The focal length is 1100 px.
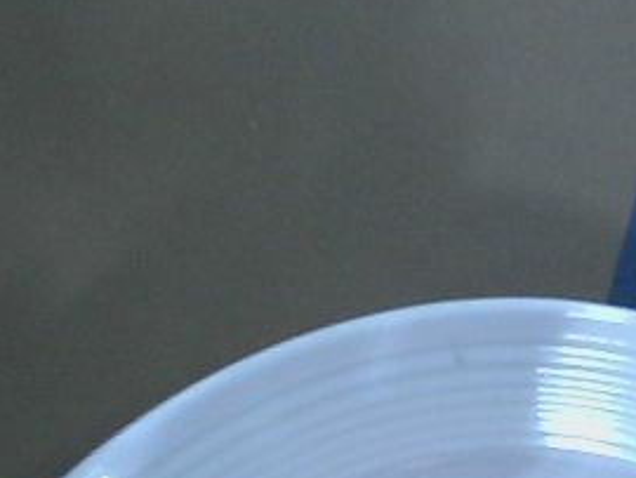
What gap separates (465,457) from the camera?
0.197m

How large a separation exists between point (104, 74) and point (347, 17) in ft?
0.155

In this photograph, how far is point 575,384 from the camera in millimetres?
192

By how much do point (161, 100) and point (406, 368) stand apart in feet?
0.234

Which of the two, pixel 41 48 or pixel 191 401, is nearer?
pixel 191 401

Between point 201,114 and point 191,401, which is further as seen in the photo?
point 201,114

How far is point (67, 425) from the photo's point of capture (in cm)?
21.8

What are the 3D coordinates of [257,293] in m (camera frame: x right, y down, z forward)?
(-0.012, 0.011, 0.219)

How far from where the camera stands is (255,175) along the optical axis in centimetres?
21.7

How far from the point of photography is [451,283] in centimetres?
22.2

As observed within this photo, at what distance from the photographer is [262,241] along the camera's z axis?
0.218 metres

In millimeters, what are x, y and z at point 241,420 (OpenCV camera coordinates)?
(-13, 31, 187)

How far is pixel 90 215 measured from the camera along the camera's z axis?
8.49 inches

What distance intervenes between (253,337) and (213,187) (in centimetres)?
3.1

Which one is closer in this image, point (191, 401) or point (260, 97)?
point (191, 401)

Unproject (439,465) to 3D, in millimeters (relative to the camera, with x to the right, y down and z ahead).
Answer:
(22, 41, 197)

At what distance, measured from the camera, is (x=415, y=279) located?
221 millimetres

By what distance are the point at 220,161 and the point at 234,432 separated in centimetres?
5.6

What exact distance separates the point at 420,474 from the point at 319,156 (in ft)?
0.214

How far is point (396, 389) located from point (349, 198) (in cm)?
4.6

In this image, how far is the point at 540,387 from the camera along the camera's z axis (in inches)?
7.55
